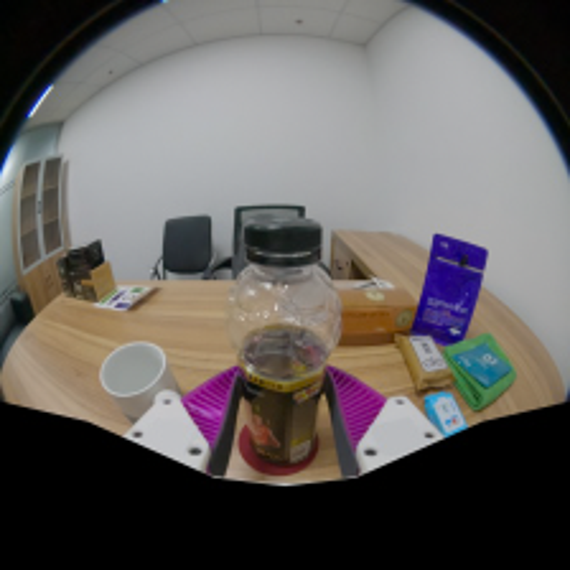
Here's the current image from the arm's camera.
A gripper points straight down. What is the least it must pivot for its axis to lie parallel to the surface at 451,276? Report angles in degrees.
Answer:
10 degrees
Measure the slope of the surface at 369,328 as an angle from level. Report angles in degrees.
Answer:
86 degrees
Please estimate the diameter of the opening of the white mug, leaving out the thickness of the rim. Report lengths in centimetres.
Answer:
8.4cm
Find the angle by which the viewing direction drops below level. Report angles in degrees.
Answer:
25 degrees
